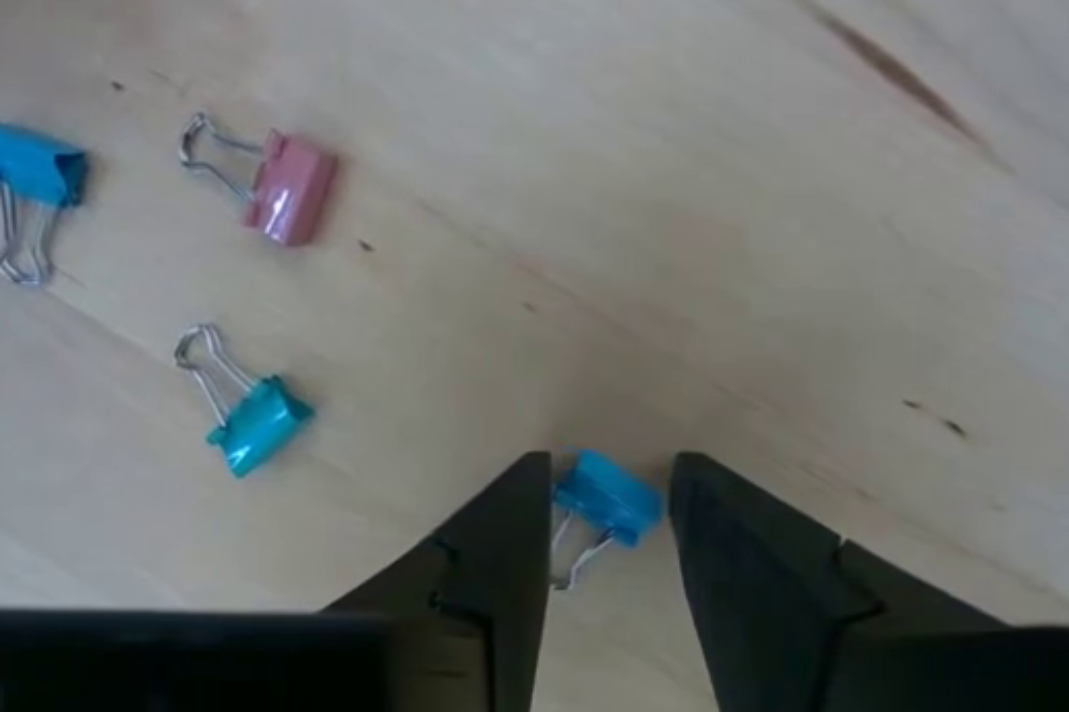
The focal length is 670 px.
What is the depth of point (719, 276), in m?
0.089
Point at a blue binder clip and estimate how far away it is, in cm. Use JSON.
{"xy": [34, 164], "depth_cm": 9.2}
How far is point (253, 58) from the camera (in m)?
0.088
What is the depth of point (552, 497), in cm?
9.1
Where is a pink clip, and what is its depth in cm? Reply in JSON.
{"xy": [295, 174], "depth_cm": 9.0}
